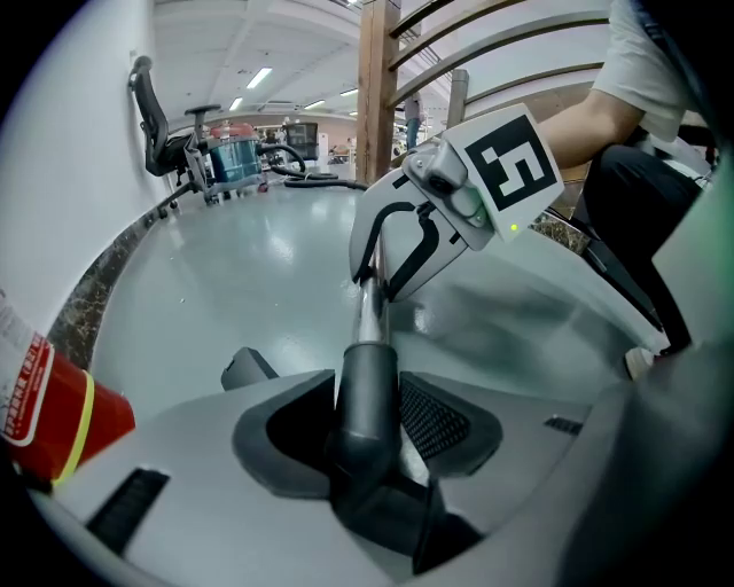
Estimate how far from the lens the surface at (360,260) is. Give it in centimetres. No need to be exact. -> 17 cm
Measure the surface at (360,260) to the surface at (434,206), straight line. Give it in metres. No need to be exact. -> 0.09 m
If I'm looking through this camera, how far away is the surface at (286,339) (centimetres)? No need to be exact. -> 19 cm
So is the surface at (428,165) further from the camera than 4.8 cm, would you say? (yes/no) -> yes
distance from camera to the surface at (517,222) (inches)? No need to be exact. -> 4 in
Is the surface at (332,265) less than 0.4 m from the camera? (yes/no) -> yes
